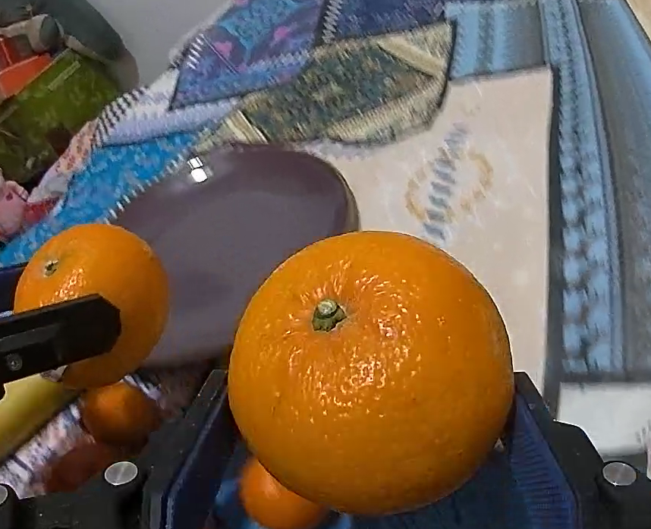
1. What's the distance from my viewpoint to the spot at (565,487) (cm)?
Around 6.5 cm.
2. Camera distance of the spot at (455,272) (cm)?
Around 9.7 cm.
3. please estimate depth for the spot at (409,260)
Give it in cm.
Around 9.8 cm.
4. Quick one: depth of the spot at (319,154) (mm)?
Around 358 mm.
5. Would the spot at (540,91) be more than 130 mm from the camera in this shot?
Yes.
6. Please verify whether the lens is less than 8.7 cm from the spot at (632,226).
No.
